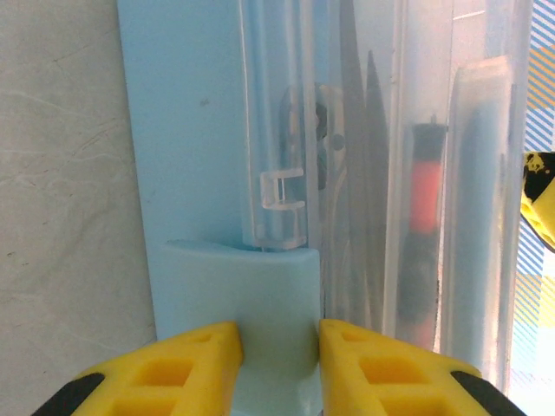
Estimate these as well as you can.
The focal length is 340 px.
Prompt: Quick check: how far is the point at [194, 279] from the tool kit at pixel [209, 130]?
a: 10 cm
b: 5 cm
c: 21 cm
Response: b: 5 cm

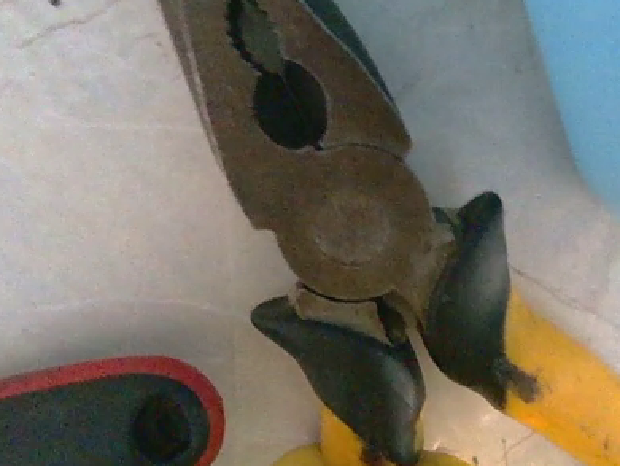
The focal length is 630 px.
Prompt: Quick check: how far is the pliers at pixel [328, 194] from the point at [35, 449]?
a: 8 cm
b: 5 cm
c: 3 cm
Response: b: 5 cm

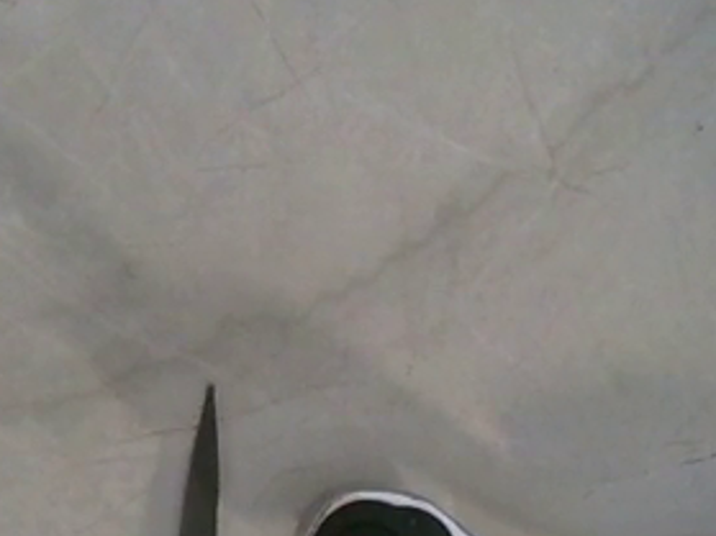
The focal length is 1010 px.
Prompt: Quick check: how far is the point at [219, 62] from the point at [265, 244]?
a: 3 cm
b: 2 cm
Response: a: 3 cm

